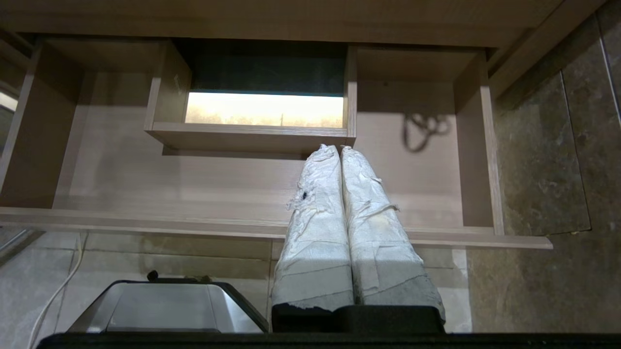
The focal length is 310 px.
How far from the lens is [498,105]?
74.2 centimetres

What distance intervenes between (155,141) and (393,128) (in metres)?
0.54

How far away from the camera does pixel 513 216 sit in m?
0.69

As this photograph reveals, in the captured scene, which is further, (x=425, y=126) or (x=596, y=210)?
(x=425, y=126)

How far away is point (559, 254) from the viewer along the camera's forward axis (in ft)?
1.82

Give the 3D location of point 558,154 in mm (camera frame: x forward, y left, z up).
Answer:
(564, -451, 38)

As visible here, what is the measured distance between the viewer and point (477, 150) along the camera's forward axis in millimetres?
623

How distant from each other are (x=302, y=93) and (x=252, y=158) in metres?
0.20

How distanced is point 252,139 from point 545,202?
580 millimetres

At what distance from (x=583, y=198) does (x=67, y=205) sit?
986 mm

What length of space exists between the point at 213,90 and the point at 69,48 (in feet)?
0.99

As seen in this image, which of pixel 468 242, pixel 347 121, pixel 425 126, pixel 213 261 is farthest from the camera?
pixel 213 261

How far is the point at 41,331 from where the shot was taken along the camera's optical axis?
838 mm

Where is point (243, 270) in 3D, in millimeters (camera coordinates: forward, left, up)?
(831, 180, -253)

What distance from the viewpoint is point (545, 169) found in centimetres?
59.6

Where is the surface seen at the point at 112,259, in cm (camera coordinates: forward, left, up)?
(86.0, 55.1, -23.2)

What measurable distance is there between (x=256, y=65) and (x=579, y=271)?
2.516 ft

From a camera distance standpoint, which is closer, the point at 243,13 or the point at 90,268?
the point at 243,13

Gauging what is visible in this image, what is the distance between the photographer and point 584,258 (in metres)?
0.50

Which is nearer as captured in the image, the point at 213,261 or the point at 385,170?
the point at 385,170

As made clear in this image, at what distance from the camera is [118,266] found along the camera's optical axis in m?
0.86

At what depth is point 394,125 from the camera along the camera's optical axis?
2.356ft

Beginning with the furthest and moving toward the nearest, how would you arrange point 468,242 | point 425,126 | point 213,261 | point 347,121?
point 213,261 > point 425,126 > point 347,121 > point 468,242
